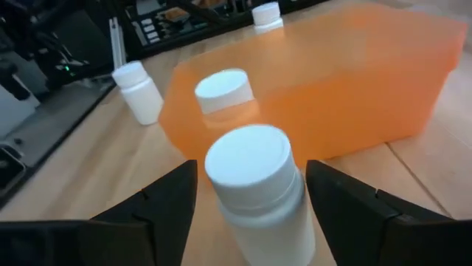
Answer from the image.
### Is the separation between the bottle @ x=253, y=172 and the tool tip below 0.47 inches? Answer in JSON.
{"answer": false}

